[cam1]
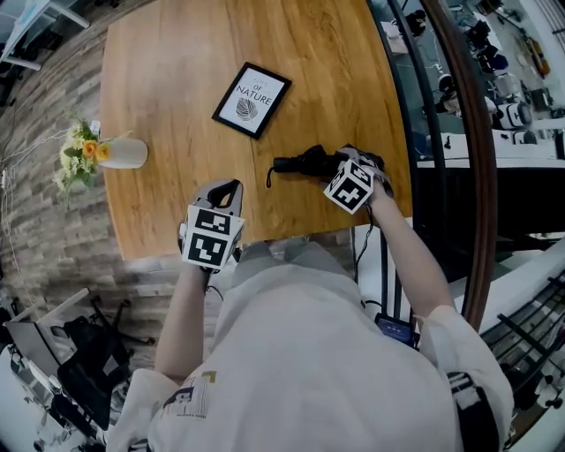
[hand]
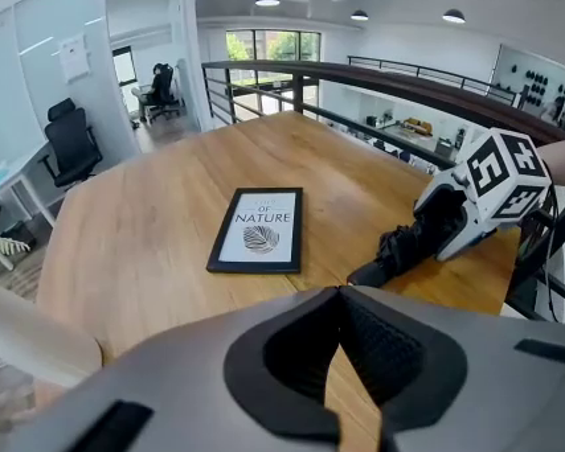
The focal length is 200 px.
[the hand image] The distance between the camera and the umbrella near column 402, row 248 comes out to 26.6 cm.
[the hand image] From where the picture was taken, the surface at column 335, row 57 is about 572.5 cm away.
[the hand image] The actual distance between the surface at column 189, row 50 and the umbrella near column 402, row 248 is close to 303.5 cm.
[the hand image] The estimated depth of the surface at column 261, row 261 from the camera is 33.6 cm.
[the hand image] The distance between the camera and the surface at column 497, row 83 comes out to 263.7 cm.
